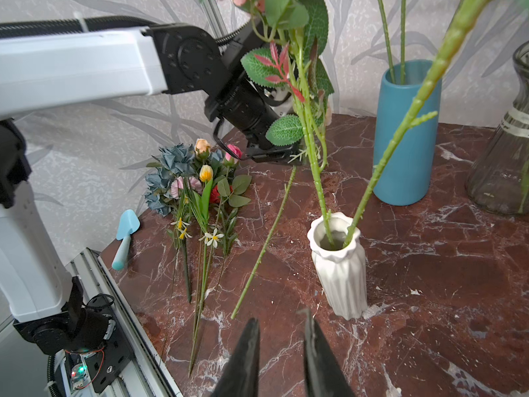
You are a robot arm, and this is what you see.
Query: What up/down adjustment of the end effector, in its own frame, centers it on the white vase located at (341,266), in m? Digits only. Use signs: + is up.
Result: -0.068
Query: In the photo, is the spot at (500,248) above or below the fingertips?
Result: above
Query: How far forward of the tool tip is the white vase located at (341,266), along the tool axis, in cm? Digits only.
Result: 11.1
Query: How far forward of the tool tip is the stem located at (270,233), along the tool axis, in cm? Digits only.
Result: 33.3
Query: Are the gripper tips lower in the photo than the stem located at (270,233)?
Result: yes
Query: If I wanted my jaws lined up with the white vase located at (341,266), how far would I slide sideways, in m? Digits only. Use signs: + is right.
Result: 0.060
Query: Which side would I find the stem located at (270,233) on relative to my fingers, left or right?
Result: left
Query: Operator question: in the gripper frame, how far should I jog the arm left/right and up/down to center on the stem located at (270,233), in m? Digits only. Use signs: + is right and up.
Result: (-0.023, -0.184)
